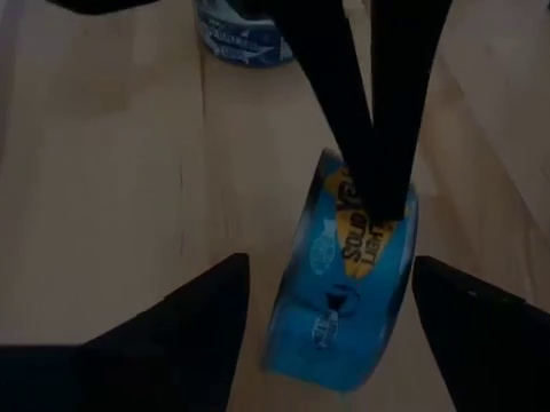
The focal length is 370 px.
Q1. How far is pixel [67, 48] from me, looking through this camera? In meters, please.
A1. 0.269 m

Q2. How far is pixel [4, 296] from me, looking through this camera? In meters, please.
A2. 0.178 m

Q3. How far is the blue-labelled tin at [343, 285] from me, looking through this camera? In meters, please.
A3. 0.098 m

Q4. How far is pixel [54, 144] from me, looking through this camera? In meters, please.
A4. 0.224 m

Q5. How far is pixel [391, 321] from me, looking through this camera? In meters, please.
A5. 0.100 m

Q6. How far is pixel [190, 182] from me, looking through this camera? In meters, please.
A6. 0.212 m

